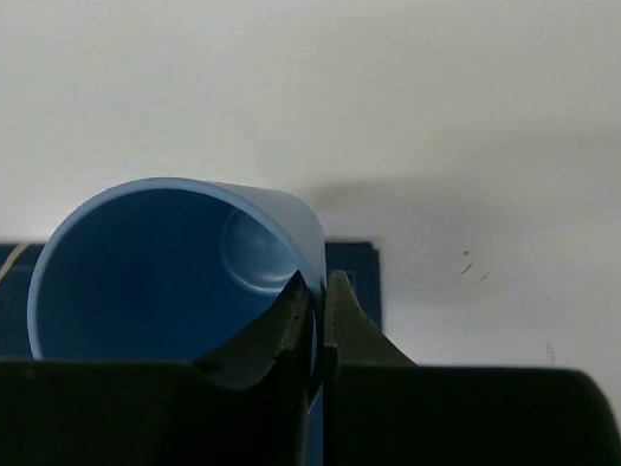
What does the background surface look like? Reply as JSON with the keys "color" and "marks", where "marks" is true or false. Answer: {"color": "white", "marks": true}
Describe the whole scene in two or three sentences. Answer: Two dark gripper fingers at the bottom of the view are closed on the rim of a blue cup, and its open mouth faces the camera. Behind the cup is a flat, dark blue item lying on a pale surface. The pale surface has a few small dark marks on the right, and the lighting is dim.
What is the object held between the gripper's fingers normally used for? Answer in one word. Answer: Drinking
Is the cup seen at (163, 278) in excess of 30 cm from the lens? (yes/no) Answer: No.
